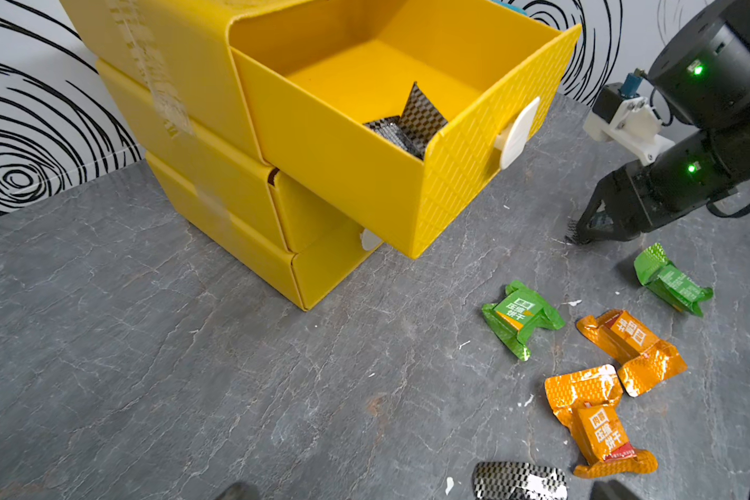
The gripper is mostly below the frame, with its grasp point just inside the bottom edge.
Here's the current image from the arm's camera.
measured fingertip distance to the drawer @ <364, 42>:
34.7 cm
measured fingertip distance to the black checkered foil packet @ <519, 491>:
19.8 cm
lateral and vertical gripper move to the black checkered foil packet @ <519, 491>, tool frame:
right by 7.1 cm; down by 15.0 cm
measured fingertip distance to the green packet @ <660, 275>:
40.3 cm
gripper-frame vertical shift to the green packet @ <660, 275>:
down by 7.1 cm
